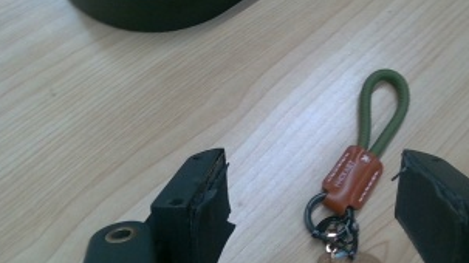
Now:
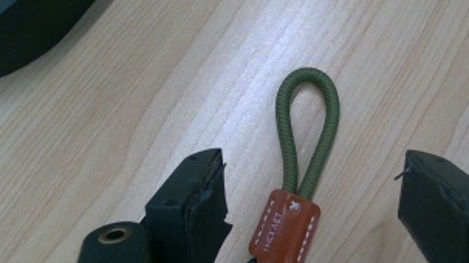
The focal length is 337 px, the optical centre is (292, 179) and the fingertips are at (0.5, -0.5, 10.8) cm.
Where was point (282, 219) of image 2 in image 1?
[354, 166]
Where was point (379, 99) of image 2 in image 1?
[440, 106]
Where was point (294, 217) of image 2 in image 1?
[363, 167]
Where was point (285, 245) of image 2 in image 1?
[353, 185]
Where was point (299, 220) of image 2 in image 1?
[366, 170]
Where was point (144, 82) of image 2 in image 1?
[267, 55]
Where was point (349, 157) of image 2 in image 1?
[410, 140]
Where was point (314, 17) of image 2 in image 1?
[399, 41]
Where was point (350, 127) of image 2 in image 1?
[414, 120]
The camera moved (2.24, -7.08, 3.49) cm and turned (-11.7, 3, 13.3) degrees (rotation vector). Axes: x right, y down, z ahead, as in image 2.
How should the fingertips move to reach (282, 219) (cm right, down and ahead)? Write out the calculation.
In image 1: (354, 166)
Lens distortion: small
Without the rotation = (354, 166) rotated by (11.7, -3, -13.3) degrees = (325, 84)
Disparity in y = 84 − 219 = -135 px
Pixels from centre = 84 − 179 = -95 px
Depth = (focal length × move down − pixels from centre × move ahead) ÷ disparity = (337 × (-7.08) − (-95) × 3.49) ÷ (-135) = (-2385.96 − (-331.55)) ÷ (-135) = -2054.41 ÷ (-135) = 15.2 cm
Right of the camera = (x − centre x) × depth ÷ focal length = (282 − 292) × 15.2 ÷ 337 = -0.5 cm
Down from the camera = (y − centre y) × depth ÷ focal length = (219 − 179) × 15.2 ÷ 337 = 1.8 cm
From the fingertips = (right, down, depth) − fingertips = (-0.5, 1.8, 15.2) − (0.5, -0.5, 10.8) = (-1.0, 2.3, 4.4) cm
Between the fingers? no
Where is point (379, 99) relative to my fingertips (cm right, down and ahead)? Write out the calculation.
In image 1: (440, 106)
Lens distortion: small
Without the rotation = (440, 106) rotated by (11.7, -3, -13.3) degrees = (400, -1)
Disparity in y = -1 − 99 = -100 px
Pixels from centre = -1 − 179 = -180 px
Depth = (focal length × move down − pixels from centre × move ahead) ÷ disparity = (337 × (-7.08) − (-180) × 3.49) ÷ (-100) = (-2385.96 − (-628.2)) ÷ (-100) = -1757.76 ÷ (-100) = 17.6 cm
Right of the camera = (x − centre x) × depth ÷ focal length = (379 − 292) × 17.6 ÷ 337 = 4.5 cm
Down from the camera = (y − centre y) × depth ÷ focal length = (99 − 179) × 17.6 ÷ 337 = -4.2 cm
From the fingertips = (right, down, depth) − fingertips = (4.5, -4.2, 17.6) − (0.5, -0.5, 10.8) = (4.0, -3.7, 6.8) cm
Between the fingers? no
